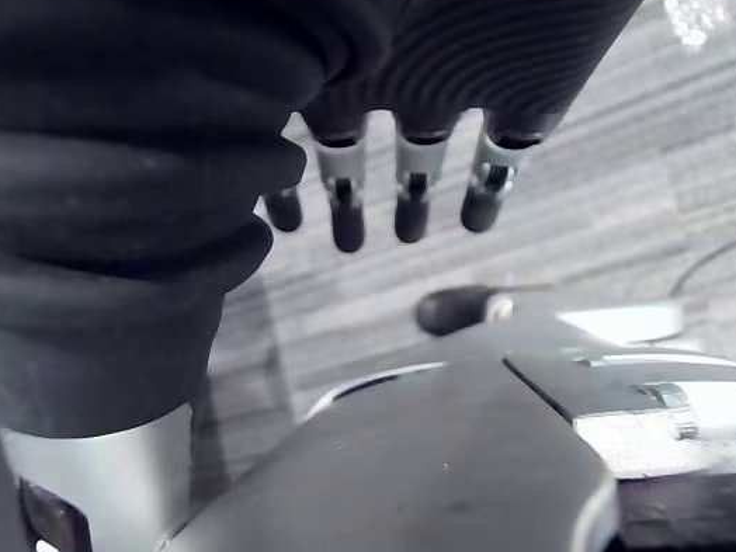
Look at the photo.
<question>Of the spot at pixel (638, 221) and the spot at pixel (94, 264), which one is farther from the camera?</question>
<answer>spot at pixel (638, 221)</answer>
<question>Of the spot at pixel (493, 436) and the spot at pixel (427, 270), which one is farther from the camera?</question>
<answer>spot at pixel (427, 270)</answer>
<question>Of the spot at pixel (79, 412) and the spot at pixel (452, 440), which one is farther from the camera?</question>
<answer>spot at pixel (452, 440)</answer>
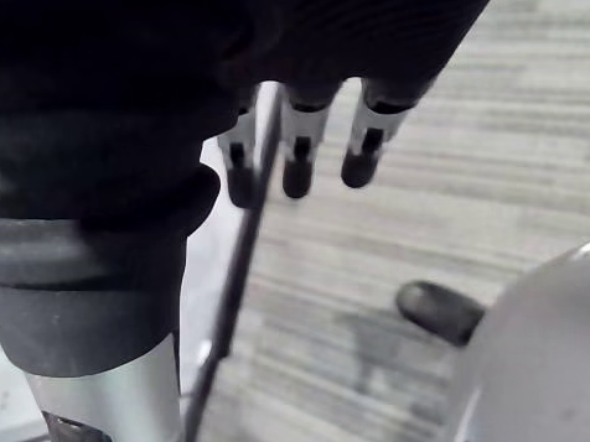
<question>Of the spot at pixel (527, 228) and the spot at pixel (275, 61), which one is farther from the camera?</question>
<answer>spot at pixel (527, 228)</answer>
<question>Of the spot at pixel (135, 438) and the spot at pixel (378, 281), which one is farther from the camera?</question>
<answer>spot at pixel (378, 281)</answer>
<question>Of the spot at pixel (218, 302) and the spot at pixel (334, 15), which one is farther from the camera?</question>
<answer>spot at pixel (218, 302)</answer>
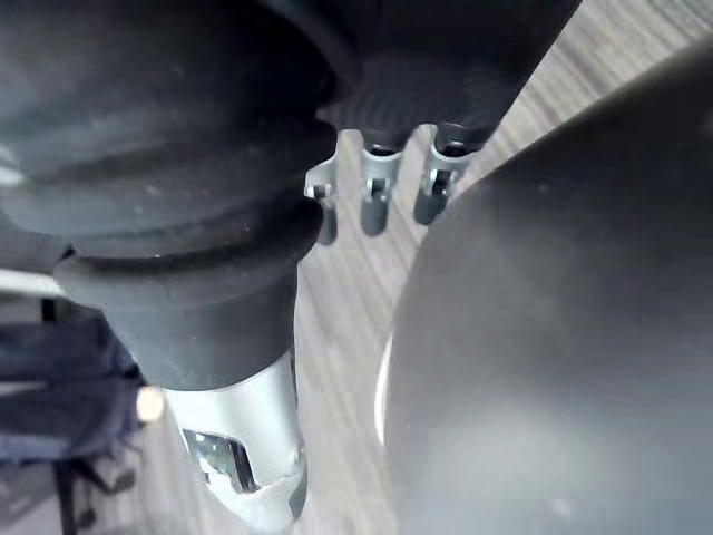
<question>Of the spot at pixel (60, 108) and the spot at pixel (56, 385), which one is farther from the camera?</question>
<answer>spot at pixel (56, 385)</answer>
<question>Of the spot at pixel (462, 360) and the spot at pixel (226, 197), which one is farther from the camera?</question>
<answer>spot at pixel (462, 360)</answer>
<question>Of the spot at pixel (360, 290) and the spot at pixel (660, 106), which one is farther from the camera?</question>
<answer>spot at pixel (360, 290)</answer>
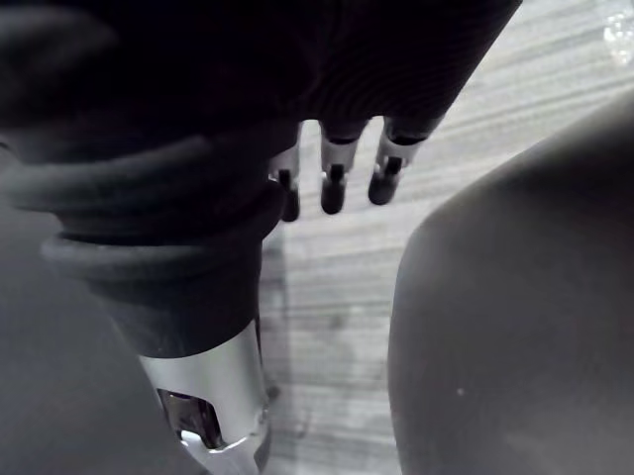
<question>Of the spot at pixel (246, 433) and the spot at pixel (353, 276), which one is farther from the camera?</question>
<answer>spot at pixel (353, 276)</answer>
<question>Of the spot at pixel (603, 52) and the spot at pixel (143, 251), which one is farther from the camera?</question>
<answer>spot at pixel (603, 52)</answer>
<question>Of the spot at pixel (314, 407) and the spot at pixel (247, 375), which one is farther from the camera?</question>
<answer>spot at pixel (314, 407)</answer>
